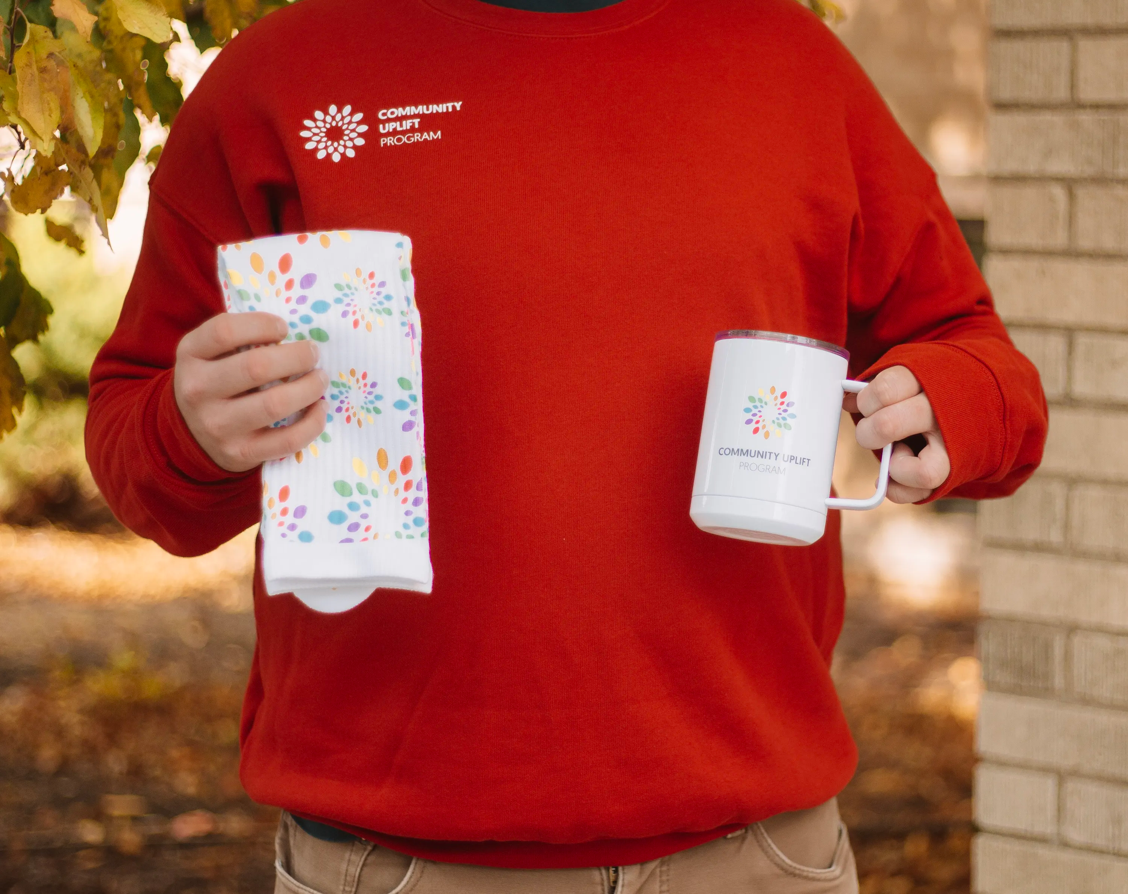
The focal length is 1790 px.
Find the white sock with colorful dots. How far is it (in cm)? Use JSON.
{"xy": [366, 406], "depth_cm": 100.5}
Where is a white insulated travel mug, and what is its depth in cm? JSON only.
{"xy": [773, 437], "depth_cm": 105.4}
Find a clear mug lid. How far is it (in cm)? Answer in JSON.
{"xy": [784, 338], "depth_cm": 105.4}
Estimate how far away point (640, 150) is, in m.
1.169
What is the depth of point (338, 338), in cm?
99.1
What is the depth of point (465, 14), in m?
1.192
